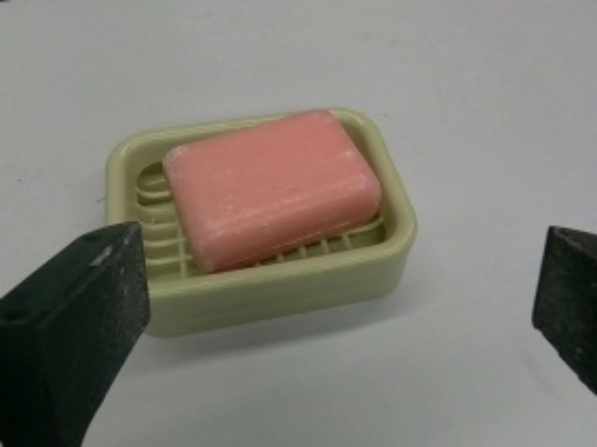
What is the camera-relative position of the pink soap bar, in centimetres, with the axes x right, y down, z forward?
-0.8, -1.4, 17.4
